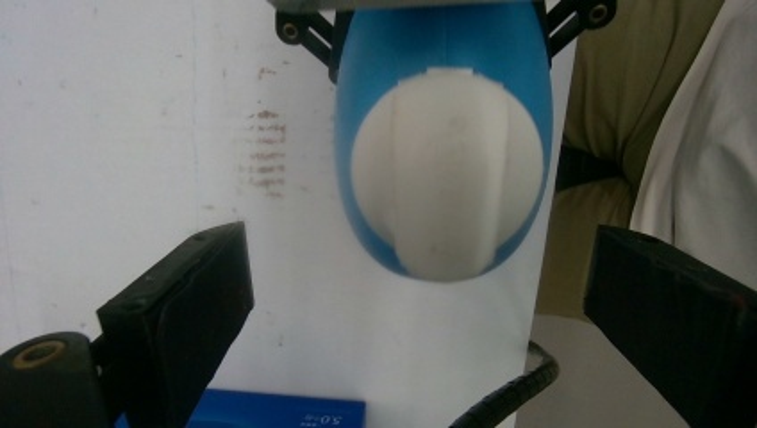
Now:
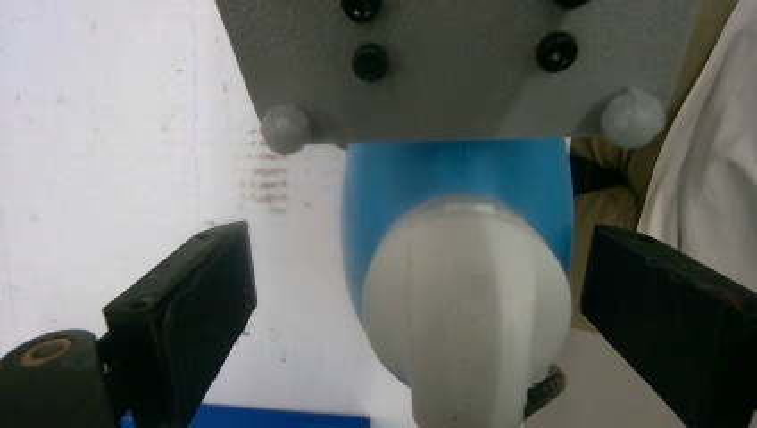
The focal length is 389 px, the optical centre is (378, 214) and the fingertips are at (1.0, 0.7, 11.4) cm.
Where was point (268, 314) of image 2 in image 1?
[265, 297]
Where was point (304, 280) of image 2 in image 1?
[301, 264]
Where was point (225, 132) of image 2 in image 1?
[224, 117]
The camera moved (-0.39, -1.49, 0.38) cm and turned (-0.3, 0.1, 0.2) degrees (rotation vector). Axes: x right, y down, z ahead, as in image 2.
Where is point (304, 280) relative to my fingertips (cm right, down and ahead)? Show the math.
Match in image 1: (301, 264)
Lens distortion: small
Corrected for the turn = (301, 264) rotated by (0.3, -0.1, -0.2) degrees = (301, 262)
Disparity in y = 262 − 280 = -18 px
Pixels from centre = 262 − 214 = 48 px
Depth = (focal length × move down − pixels from centre × move ahead) ÷ disparity = (389 × (-1.49) − 48 × 0.38) ÷ (-18) = (-579.61 − 18.24) ÷ (-18) = -597.85 ÷ (-18) = 33.2 cm
Right of the camera = (x − centre x) × depth ÷ focal length = (304 − 378) × 33.2 ÷ 389 = -6.3 cm
Down from the camera = (y − centre y) × depth ÷ focal length = (280 − 214) × 33.2 ÷ 389 = 5.6 cm
Offset = (right, down, depth) − fingertips = (-6.3, 5.6, 33.2) − (1.0, 0.7, 11.4) = (-7.3, 4.9, 21.8) cm
Is that point where the fingertips would close? no
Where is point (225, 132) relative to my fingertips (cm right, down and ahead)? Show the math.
Match in image 1: (224, 117)
Lens distortion: small
Corrected for the turn = (224, 117) rotated by (0.3, -0.1, -0.2) degrees = (223, 115)
Disparity in y = 115 − 132 = -17 px
Pixels from centre = 115 − 214 = -99 px
Depth = (focal length × move down − pixels from centre × move ahead) ÷ disparity = (389 × (-1.49) − (-99) × 0.38) ÷ (-17) = (-579.61 − (-37.62)) ÷ (-17) = -541.99 ÷ (-17) = 31.9 cm
Right of the camera = (x − centre x) × depth ÷ focal length = (225 − 378) × 31.9 ÷ 389 = -12.5 cm
Down from the camera = (y − centre y) × depth ÷ focal length = (132 − 214) × 31.9 ÷ 389 = -6.7 cm
Offset = (right, down, depth) − fingertips = (-12.5, -6.7, 31.9) − (1.0, 0.7, 11.4) = (-13.5, -7.4, 20.5) cm
Is that point where the fingertips would close? no
